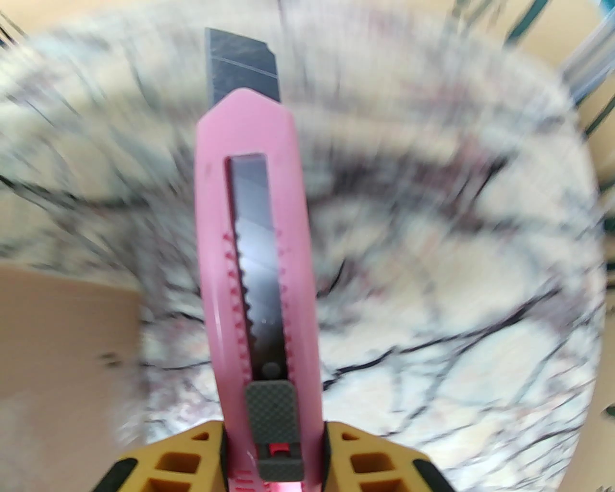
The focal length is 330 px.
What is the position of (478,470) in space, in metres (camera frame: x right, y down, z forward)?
(0.164, 0.180, 0.168)

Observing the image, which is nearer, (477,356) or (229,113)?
(229,113)

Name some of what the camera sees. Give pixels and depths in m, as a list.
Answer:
- pink utility knife [257,269]: 0.071 m

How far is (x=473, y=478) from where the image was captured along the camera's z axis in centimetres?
16.7

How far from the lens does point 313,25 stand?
0.228 metres

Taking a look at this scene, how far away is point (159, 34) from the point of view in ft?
0.753

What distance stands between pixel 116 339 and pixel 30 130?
225 mm

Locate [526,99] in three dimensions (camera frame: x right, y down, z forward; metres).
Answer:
(0.258, -0.154, 0.220)

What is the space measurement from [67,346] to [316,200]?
0.164 m

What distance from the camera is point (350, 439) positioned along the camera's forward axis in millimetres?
73

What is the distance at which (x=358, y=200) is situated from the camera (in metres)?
0.202

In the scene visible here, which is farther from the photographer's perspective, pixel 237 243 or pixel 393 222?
pixel 393 222

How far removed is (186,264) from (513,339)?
245mm

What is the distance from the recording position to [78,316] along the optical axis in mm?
125

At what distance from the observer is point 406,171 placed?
0.205m

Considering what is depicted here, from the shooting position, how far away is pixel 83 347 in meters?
0.127

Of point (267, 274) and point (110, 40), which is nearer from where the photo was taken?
point (267, 274)

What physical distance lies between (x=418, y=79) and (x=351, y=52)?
60 mm
